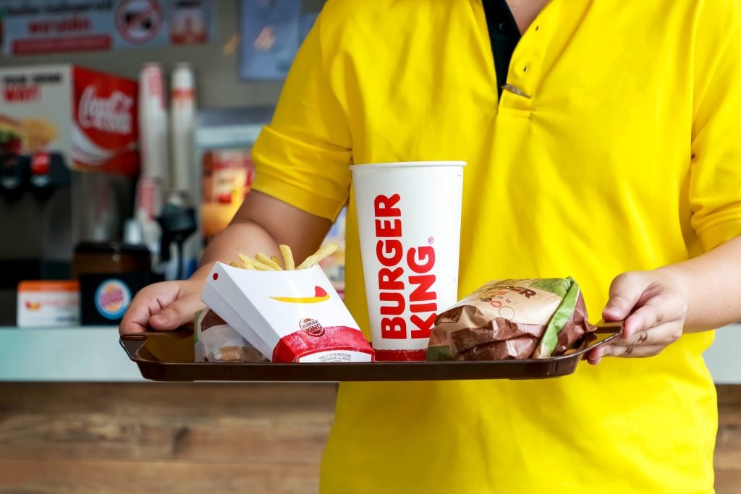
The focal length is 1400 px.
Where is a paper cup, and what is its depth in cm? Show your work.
Position in the image: (407, 249)
Edges: (403, 360), (412, 163)
Apparent size = √((412 - 403)² + (360 - 163)²) = 197 px
Real size ≈ 16.3 cm
Depth = focal length × real size / apparent size = 1400 × 16.3 / 197 = 115.8 cm
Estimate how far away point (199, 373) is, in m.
1.063
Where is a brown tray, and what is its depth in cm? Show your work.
Position in the image: (184, 366)
Edges: (128, 355), (617, 336)
Apparent size = √((617 - 128)² + (355 - 336)²) = 489 px
Real size ≈ 37.0 cm
Depth = focal length × real size / apparent size = 1400 × 37.0 / 489 = 105.9 cm
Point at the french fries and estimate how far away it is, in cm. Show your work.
Position in the image: (286, 259)
Edges: (229, 265), (339, 247)
Apparent size = √((339 - 229)² + (265 - 247)²) = 111 px
Real size ≈ 9.3 cm
Depth = focal length × real size / apparent size = 1400 × 9.3 / 111 = 117.3 cm
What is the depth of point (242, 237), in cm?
139.0
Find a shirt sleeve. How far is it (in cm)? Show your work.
Position in the image: (307, 137)
Edges: (304, 210), (321, 11)
Apparent size = √((321 - 304)² + (210 - 11)²) = 200 px
Real size ≈ 20.1 cm
Depth = focal length × real size / apparent size = 1400 × 20.1 / 200 = 140.7 cm
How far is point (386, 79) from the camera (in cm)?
135.6
